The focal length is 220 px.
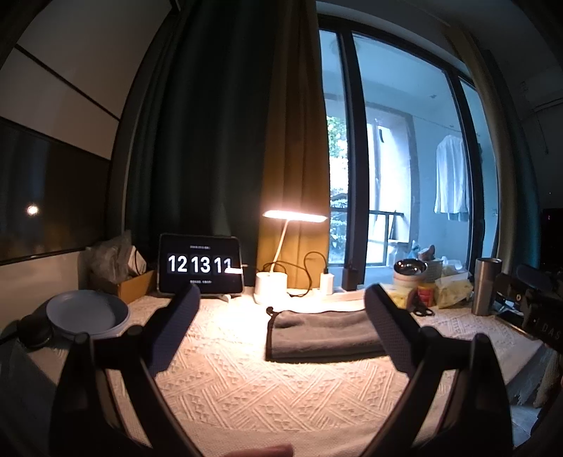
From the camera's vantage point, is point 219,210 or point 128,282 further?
point 219,210

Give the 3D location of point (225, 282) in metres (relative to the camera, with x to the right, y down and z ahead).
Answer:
(-0.158, 0.160, 0.597)

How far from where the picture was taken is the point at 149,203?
626 mm

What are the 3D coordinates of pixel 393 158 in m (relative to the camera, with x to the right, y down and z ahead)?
(1.363, -0.821, 2.248)

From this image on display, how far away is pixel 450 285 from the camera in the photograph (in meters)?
0.460

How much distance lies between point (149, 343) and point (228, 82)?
75.5 centimetres

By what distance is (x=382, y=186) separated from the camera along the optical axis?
2446 millimetres

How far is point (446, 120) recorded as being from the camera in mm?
1754

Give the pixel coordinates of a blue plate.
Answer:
[88,313]

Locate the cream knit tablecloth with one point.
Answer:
(246, 387)

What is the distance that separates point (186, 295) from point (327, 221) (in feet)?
1.988

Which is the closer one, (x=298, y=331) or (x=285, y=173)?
(x=298, y=331)

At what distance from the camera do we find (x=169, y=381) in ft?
0.698

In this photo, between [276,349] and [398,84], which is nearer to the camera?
[276,349]

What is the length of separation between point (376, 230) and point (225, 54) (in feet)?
8.310

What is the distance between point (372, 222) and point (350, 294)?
2.205m

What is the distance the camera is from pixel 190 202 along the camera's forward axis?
648mm

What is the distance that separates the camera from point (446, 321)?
37.9cm

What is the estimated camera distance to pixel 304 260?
0.688 m
